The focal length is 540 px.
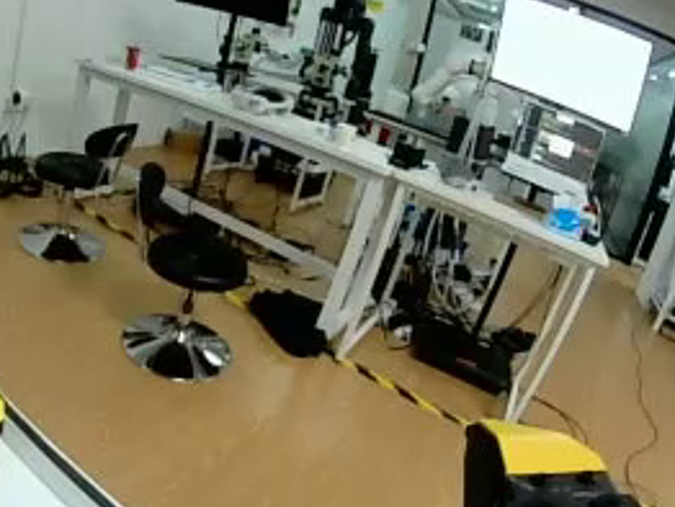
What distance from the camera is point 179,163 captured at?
3.67 m

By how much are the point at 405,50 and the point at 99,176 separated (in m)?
4.55

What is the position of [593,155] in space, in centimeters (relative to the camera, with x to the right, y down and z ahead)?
(102.0, -33.1, 192.2)

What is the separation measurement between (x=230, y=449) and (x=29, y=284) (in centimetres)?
100.8

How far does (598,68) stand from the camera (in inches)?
71.23

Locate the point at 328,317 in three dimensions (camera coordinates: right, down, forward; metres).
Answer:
(-0.029, 0.245, 2.084)

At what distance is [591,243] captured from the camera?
5.696ft

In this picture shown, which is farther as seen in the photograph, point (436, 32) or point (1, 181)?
point (436, 32)

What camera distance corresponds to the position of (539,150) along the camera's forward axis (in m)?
2.01

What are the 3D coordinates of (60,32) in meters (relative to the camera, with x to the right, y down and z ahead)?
(-1.523, -1.271, 2.604)

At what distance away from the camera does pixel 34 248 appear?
2.01 meters

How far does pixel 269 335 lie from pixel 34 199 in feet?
4.74

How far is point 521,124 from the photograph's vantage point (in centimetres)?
200.6

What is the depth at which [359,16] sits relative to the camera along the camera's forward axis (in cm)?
372.8

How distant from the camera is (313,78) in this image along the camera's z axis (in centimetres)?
311.1

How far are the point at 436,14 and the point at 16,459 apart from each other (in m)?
5.96

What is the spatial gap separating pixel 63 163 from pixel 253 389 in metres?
1.13

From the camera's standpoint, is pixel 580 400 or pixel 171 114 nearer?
pixel 580 400

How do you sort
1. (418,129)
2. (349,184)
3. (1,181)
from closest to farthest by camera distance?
(1,181) < (418,129) < (349,184)

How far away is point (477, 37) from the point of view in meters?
5.35

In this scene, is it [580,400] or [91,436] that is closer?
[91,436]

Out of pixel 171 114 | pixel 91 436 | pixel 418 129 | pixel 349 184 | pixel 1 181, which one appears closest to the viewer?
pixel 91 436

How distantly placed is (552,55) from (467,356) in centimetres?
126.2
